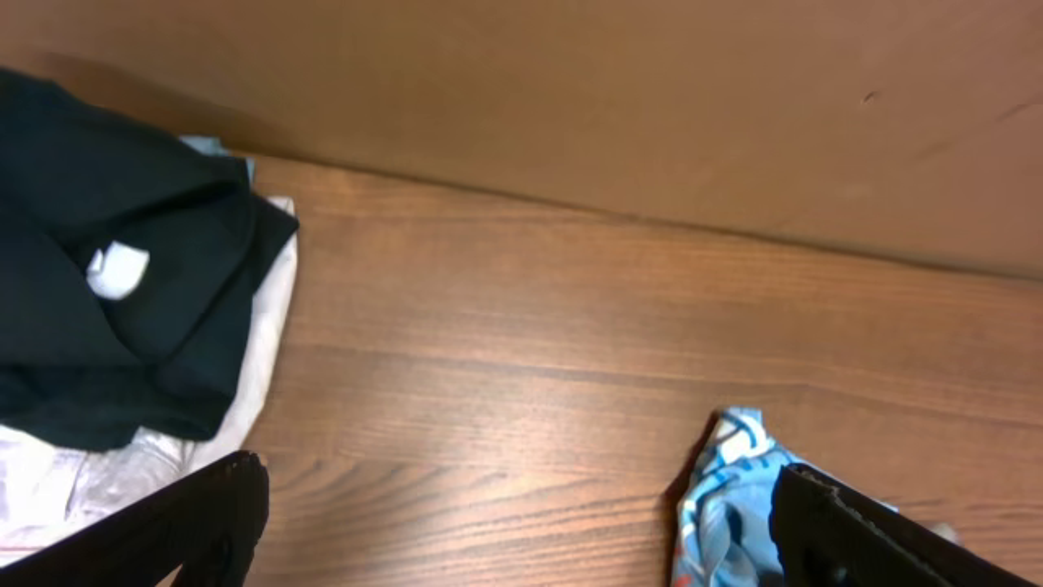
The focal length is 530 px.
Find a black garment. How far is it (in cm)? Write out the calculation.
Location: (121, 366)
Endpoints: (40, 438), (155, 129)
Size in pixels = sqrt((155 - 40)^2 + (438 - 129)^2) = 330 px
True size: about 18.1 cm
Depth = focal length * true size / size in pixels = 530 * 18.1 / 330 = 29.1 cm
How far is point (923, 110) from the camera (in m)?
0.34
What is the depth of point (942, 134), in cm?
36.2
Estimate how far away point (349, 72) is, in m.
0.35
